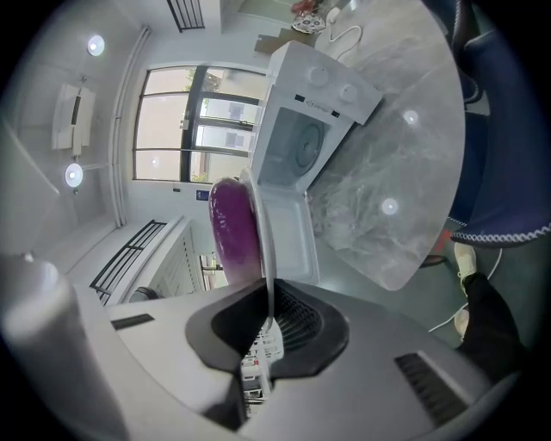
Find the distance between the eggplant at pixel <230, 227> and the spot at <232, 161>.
That's roughly 3.9 m.
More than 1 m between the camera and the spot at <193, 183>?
yes
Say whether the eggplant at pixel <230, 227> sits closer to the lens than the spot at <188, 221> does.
yes
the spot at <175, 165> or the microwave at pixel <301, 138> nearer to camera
Closer: the microwave at pixel <301, 138>
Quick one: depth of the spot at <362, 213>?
That's 0.3 m.
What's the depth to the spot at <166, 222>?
Approximately 3.3 m.
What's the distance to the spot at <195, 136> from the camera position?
I'd say 2.9 m.
